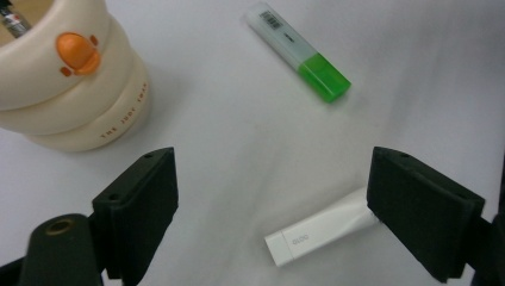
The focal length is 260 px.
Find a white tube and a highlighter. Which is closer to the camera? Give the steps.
White tube: pixel (348, 217), depth ≈ 16.9 cm
Highlighter: pixel (312, 67), depth ≈ 20.9 cm
Depths: 16.9 < 20.9
Closer to the camera: white tube
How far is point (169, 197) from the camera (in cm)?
8.8
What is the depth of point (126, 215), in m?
0.06
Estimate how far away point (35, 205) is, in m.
0.19
